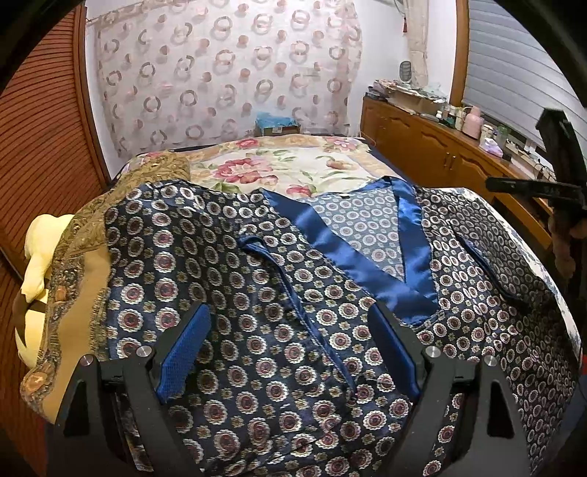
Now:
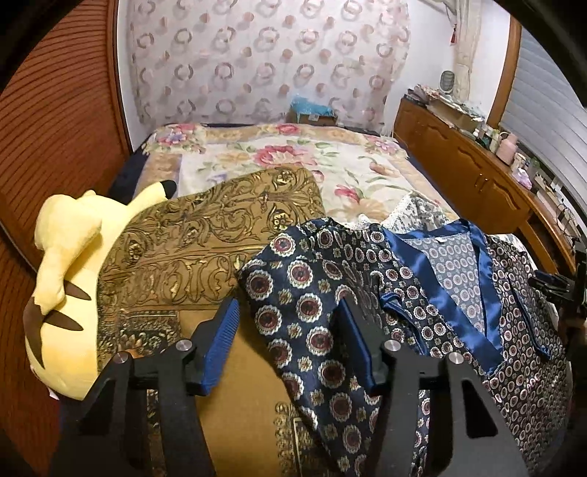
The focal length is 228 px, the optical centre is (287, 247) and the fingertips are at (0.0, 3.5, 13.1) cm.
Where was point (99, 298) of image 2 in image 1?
[52, 262]
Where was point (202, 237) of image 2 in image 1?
[104, 208]
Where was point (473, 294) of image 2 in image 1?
[385, 240]
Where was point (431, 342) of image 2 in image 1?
[309, 284]
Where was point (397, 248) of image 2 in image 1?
[277, 204]
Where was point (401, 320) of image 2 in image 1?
[265, 261]
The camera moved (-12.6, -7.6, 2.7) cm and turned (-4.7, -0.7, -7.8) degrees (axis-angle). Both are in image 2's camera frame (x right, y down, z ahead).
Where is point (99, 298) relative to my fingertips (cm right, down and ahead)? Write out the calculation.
Match in image 1: (52, 262)
Lens distortion: too large to triangulate
Depth by eye ≈ 13.9 cm
Right of the camera ≈ -15.8 cm
Down from the camera ≈ 4.4 cm
From the fingertips = (right, down, depth) - fingertips = (-15.8, 4.4, 13.9) - (0.0, 3.5, 13.1) = (-15.8, 0.9, 0.8) cm
Is that point where the fingertips would close? no
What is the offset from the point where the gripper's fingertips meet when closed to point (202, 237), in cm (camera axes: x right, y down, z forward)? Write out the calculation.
Match in image 1: (104, 208)
Lens distortion: too large to triangulate
Depth by eye ≈ 15.3 cm
Right of the camera ≈ -6.0 cm
Down from the camera ≈ -0.6 cm
From the fingertips = (right, down, depth) - fingertips = (-6.0, -0.6, 15.3) - (0.0, 3.5, 13.1) = (-6.0, -4.1, 2.2) cm
Is that point where the fingertips would close? no
